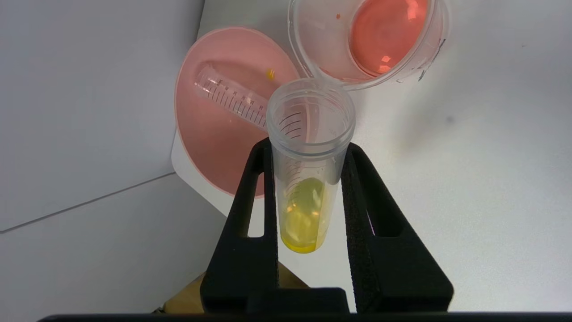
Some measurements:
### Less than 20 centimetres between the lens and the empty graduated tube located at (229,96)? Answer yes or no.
no

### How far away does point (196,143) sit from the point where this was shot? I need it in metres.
approx. 0.30 metres

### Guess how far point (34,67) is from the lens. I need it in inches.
approx. 9 inches

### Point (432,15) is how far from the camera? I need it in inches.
approx. 5 inches

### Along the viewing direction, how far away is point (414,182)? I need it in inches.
approx. 10 inches

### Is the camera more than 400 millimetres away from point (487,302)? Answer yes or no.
no

